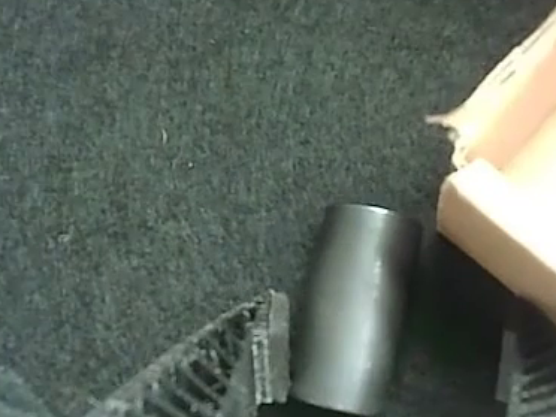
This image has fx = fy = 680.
* **more remote of the dark sleeve at pixel column 354, row 308 and point column 165, row 69:** point column 165, row 69
* **point column 360, row 209 vs point column 189, row 57 farther:** point column 189, row 57
* **line length point column 180, row 57 to point column 196, row 248 (mm):** 42
* **real distance the dark sleeve at pixel column 354, row 308 to point column 189, row 57 (mm):** 65
* **point column 180, row 57 depth (mm):** 146
